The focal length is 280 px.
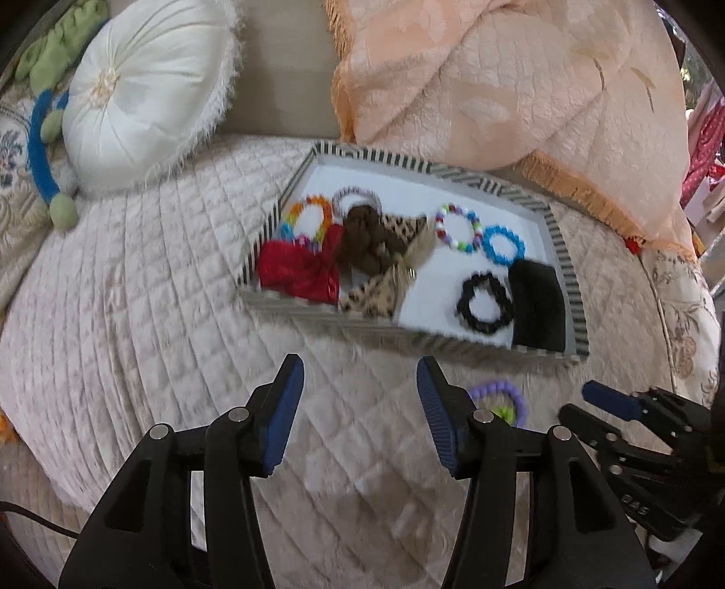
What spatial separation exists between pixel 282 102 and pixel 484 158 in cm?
34.1

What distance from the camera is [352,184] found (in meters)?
0.325

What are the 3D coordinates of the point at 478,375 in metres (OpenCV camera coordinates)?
(0.104, 0.068, 0.221)

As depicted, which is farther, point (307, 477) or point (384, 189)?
point (384, 189)

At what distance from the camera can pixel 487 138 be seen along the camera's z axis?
32.6cm

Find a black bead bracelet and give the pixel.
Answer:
(483, 302)

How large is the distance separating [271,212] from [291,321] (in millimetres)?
103

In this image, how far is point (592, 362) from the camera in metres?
0.234

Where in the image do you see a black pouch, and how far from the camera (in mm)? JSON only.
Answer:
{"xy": [539, 307], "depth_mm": 230}

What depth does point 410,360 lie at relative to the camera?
0.734 feet

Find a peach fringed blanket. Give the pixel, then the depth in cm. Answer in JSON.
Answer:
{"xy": [521, 90], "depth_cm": 25.9}

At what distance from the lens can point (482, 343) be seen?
199mm

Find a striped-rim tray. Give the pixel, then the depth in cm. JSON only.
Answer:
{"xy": [571, 289], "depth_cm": 24.9}

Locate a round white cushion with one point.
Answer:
(145, 90)

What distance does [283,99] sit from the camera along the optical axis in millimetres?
372

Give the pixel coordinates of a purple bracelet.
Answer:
(500,400)

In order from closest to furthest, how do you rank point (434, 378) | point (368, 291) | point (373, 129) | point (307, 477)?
point (434, 378) < point (307, 477) < point (368, 291) < point (373, 129)

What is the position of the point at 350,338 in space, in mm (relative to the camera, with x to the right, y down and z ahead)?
(-7, 34, 229)

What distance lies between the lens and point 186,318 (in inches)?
8.72

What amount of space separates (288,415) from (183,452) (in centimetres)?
4.1

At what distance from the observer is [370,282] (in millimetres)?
236

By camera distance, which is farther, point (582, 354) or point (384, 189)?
point (384, 189)

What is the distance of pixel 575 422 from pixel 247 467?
19.4 centimetres
